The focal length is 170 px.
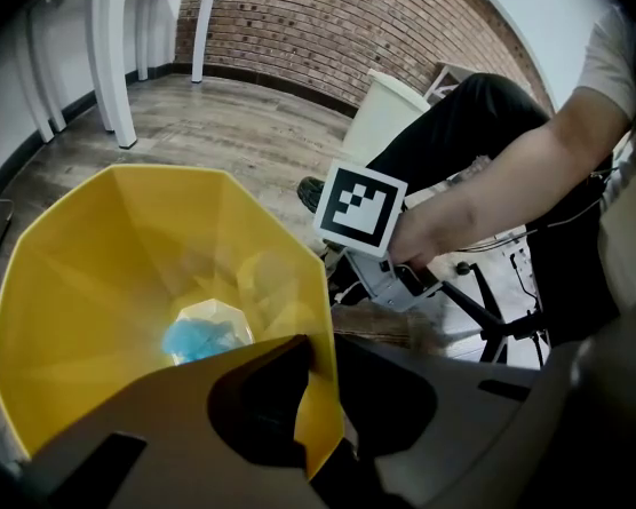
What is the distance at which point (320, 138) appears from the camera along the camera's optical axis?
0.772 metres

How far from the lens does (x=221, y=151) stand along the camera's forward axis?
0.493m

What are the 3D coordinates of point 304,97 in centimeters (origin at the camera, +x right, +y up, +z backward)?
(-9.4, 115.4, -100.6)

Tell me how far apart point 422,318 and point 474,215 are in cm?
48.4

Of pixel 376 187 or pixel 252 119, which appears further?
pixel 252 119

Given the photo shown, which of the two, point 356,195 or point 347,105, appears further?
point 347,105

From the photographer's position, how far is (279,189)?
507 millimetres

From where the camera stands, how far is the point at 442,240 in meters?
0.154

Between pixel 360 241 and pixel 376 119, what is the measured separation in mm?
837

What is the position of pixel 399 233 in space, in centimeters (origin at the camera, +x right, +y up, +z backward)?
(7.9, 2.0, -15.7)

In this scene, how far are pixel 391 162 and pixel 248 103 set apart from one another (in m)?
0.913

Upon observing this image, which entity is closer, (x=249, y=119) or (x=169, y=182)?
(x=169, y=182)

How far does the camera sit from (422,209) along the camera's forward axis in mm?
154

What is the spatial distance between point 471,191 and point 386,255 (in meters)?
0.115

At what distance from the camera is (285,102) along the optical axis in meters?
0.874

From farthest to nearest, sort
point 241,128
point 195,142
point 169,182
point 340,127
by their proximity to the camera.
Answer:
point 340,127
point 241,128
point 195,142
point 169,182

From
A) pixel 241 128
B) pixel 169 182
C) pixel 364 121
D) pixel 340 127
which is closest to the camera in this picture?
pixel 169 182

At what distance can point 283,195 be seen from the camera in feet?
1.650

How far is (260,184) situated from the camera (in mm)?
487

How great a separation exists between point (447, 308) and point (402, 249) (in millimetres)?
648

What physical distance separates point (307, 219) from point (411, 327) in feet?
1.496

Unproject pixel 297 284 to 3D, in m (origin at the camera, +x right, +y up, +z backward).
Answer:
(-0.013, -0.020, -0.113)

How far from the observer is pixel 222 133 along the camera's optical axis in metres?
0.540
